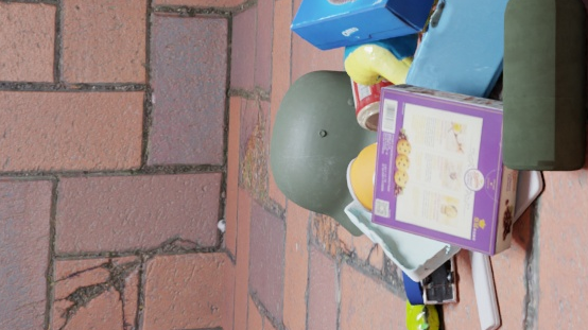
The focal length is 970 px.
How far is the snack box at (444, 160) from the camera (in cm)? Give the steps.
Edge pixels: (445, 92), (445, 243)
Physical span: about 15.0 cm
Span in the image = 243 - 92 = 151 px
Distance from the camera = focal length * physical span / span in the image = 970 * 15.0 / 151 = 96.4 cm
